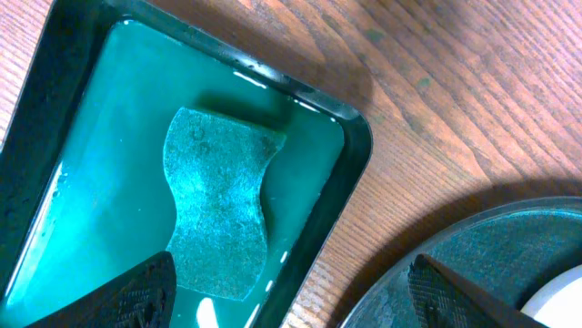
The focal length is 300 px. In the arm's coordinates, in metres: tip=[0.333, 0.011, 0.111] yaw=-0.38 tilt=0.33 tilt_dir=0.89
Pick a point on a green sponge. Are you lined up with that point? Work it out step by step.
Green sponge: at (221, 149)
Going straight down, the gripper lands at: (275, 189)
Offset right in the picture ~ -0.033 m
Offset up in the picture ~ 0.031 m
Picture right, in the arm's axes = (cos(yaw), sin(yaw)) = (cos(-0.38), sin(-0.38)) = (0.929, -0.371)
Picture up, in the arm's axes = (-sin(yaw), cos(yaw)) = (0.371, 0.929)
Move = offset right * picture right + offset up * picture up = -0.033 * (0.929, -0.371) + 0.031 * (0.371, 0.929) = (-0.019, 0.041) m
Goal = tip + move = (0.333, 0.011) + (-0.019, 0.041) = (0.314, 0.052) m
Distance to move = sqrt((-0.019)**2 + 0.041**2) = 0.045 m
Lined up (within 0.02 m)? 0.045 >= 0.02, so no
